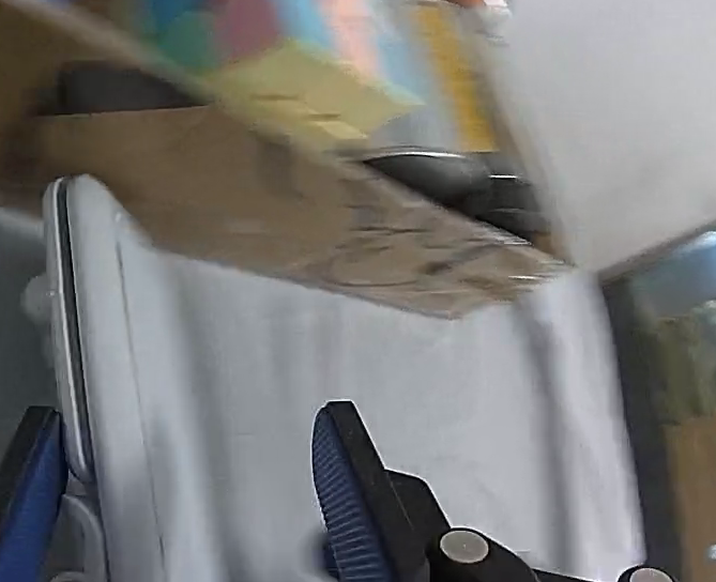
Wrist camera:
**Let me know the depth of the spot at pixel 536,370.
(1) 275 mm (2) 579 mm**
(2)

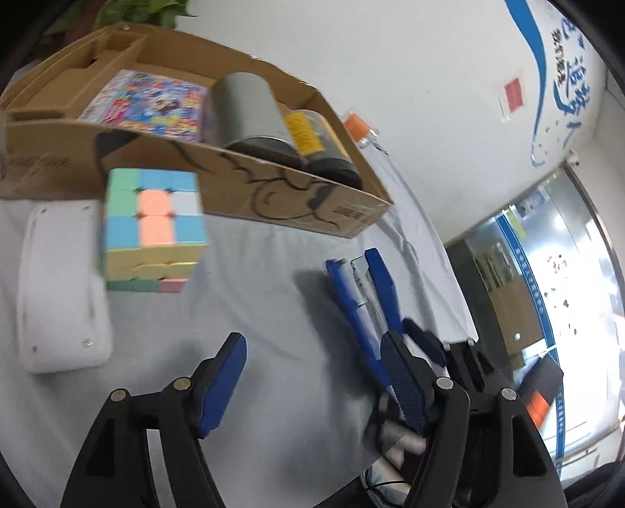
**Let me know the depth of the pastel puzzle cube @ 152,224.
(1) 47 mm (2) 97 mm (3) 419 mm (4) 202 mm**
(2)

